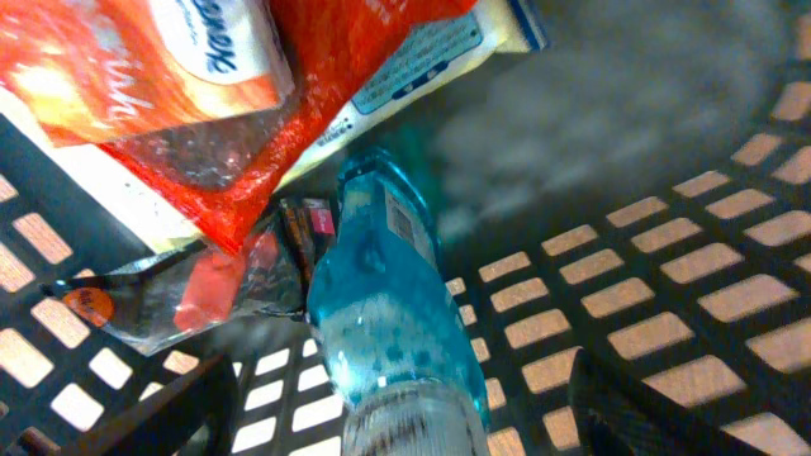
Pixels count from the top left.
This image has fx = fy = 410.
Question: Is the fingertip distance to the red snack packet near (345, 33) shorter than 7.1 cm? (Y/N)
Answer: N

